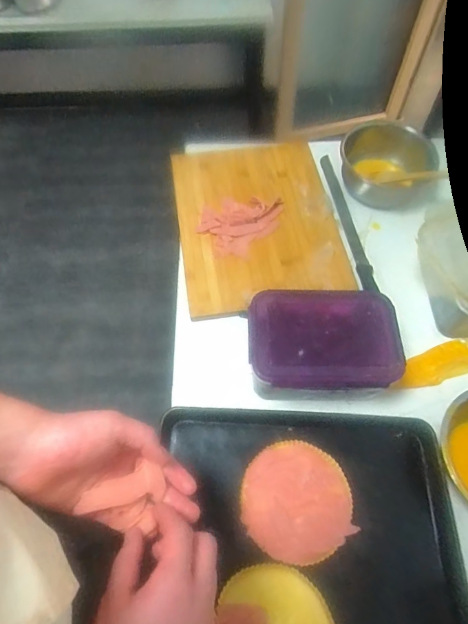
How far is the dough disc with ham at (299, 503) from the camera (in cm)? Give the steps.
Opposite edges: (297, 440), (297, 566)
Real size ≈ 17.0 cm
Size in the image = 566 - 440 = 126 px
Focal length ≈ 410 px
Depth = focal length · real size / size in the image = 410 · 17.0 / 126 = 55.3 cm
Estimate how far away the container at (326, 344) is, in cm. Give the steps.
Opposite edges: (248, 344), (402, 344)
Real size ≈ 23.4 cm
Size in the image = 402 - 248 = 154 px
Depth = focal length · real size / size in the image = 410 · 23.4 / 154 = 62.3 cm
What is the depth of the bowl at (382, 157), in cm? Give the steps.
Opposite edges: (341, 164), (439, 164)
Real size ≈ 19.9 cm
Size in the image = 439 - 341 = 98 px
Depth = focal length · real size / size in the image = 410 · 19.9 / 98 = 83.3 cm
